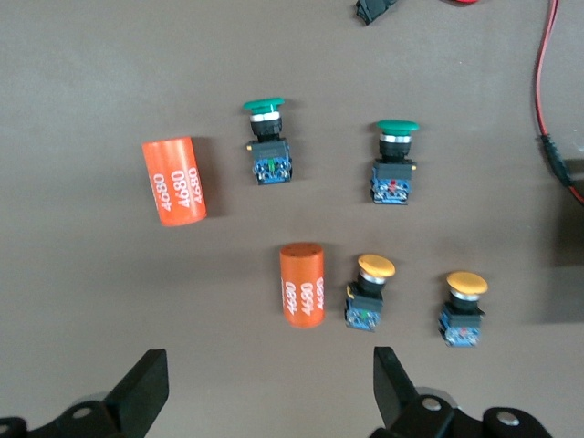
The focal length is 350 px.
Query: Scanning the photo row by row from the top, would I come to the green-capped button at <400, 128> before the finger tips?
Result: yes
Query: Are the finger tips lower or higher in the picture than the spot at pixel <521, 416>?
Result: higher
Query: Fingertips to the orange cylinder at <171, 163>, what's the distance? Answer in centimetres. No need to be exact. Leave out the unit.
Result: 23
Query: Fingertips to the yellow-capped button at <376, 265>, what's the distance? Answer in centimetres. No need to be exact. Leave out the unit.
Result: 22
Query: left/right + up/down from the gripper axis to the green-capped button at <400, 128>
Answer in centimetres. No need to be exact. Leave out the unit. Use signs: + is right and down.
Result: 11, -13
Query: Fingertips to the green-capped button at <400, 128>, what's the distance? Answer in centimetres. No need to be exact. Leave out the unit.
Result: 24
